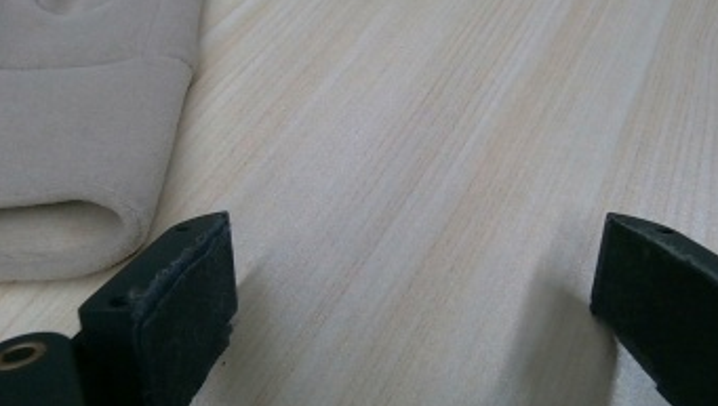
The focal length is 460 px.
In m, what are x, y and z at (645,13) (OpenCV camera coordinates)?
(0.094, -0.062, 0.147)

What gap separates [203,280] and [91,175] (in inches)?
2.06

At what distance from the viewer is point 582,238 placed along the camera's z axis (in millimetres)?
110

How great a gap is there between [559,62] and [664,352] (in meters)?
0.095

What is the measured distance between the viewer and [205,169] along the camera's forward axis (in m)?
0.123

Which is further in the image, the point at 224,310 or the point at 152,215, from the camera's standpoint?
the point at 152,215

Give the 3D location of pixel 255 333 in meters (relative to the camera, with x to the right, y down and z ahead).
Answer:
(-0.023, 0.029, 0.102)

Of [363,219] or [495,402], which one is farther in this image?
[363,219]

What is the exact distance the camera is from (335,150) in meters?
0.125

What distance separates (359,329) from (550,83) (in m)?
0.091

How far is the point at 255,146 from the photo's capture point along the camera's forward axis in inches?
4.97

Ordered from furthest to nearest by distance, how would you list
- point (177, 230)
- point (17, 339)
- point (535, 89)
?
1. point (535, 89)
2. point (177, 230)
3. point (17, 339)

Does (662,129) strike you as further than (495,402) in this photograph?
Yes

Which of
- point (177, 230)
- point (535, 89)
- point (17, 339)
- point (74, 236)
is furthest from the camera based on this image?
point (535, 89)

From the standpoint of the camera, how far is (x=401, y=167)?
12.2cm

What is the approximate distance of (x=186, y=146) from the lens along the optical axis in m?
0.127

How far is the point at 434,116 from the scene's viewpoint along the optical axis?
5.08 inches

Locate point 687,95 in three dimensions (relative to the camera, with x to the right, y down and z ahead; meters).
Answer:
(0.097, -0.032, 0.131)

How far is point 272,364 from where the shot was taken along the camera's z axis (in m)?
0.099

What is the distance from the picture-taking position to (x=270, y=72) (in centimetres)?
13.9

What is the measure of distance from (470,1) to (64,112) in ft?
0.412

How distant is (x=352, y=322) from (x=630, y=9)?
0.137 metres
